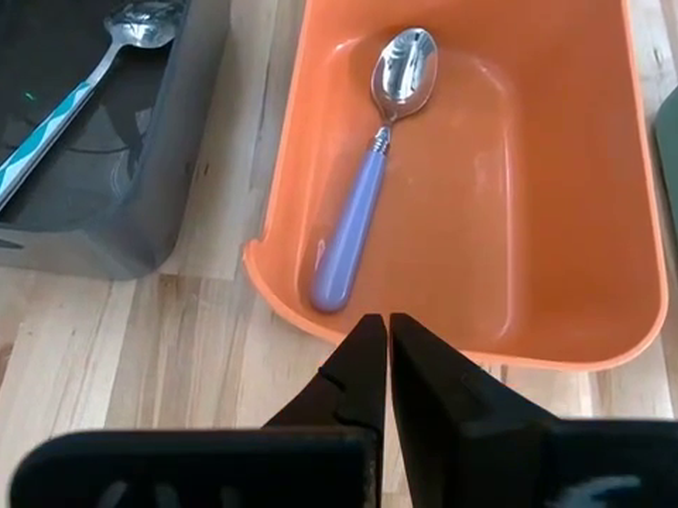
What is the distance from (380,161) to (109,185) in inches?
5.32

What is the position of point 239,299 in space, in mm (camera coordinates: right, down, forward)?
(-46, 21, 216)

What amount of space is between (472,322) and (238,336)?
11.1 cm

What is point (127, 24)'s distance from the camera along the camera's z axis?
248 mm

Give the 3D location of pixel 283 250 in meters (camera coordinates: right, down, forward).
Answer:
(-0.025, -0.002, 0.206)

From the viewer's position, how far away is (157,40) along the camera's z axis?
0.822 ft

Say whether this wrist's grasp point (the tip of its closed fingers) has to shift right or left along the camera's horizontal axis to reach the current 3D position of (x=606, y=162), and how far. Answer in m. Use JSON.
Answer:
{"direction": "right", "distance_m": 0.101}

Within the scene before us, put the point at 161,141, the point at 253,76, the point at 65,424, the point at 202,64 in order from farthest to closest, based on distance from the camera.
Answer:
the point at 253,76
the point at 202,64
the point at 65,424
the point at 161,141

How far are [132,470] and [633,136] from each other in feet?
0.68

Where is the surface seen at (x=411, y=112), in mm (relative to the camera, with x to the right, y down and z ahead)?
(40, -79, 255)

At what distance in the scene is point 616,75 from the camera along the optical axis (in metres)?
0.20

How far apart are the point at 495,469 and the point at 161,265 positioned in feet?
0.65

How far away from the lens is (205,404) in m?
0.20

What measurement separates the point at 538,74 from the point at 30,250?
25.9 cm

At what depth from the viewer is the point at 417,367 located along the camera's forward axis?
0.08 metres

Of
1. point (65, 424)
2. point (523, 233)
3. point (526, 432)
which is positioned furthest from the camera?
point (523, 233)

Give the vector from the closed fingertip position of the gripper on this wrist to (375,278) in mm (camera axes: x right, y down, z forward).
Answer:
(6, -7, 114)

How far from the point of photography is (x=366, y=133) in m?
0.25

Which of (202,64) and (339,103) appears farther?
(339,103)

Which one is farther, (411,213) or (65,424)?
(411,213)

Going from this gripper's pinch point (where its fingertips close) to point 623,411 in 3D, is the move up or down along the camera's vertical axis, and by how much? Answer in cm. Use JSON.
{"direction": "down", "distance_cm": 5.8}

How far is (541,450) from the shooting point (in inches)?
1.52

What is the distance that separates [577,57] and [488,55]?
0.186 feet

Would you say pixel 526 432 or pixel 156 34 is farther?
pixel 156 34

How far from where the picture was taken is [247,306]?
215 mm

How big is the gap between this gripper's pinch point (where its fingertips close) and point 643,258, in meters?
0.11

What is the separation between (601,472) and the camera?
0.115 ft
